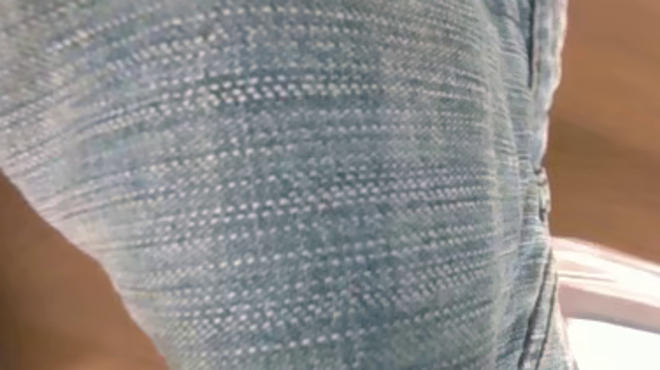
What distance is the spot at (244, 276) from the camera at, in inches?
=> 2.6 inches.
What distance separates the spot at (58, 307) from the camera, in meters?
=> 0.379 meters.
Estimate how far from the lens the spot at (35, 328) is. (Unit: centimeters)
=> 37.7 centimeters.
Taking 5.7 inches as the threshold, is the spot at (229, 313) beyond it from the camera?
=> No.
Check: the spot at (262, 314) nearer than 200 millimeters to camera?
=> Yes.
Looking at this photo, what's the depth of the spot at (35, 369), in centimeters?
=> 37.6 centimeters.
